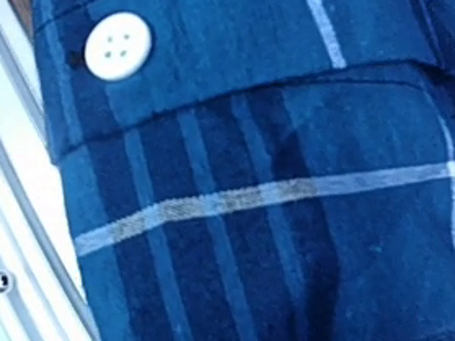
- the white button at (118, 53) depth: 3.7 in
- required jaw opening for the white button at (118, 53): 0.5 in
